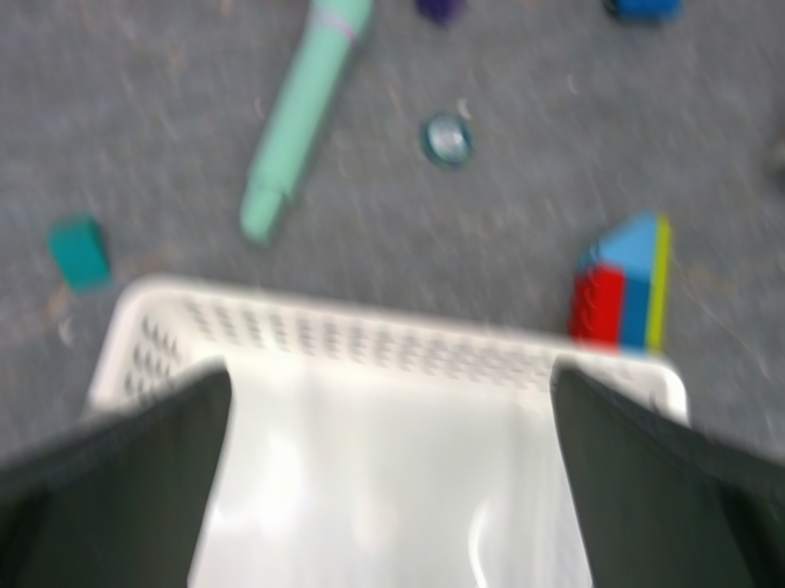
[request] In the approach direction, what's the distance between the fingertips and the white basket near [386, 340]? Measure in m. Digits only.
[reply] 0.100
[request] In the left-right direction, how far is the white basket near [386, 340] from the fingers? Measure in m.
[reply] left by 0.005
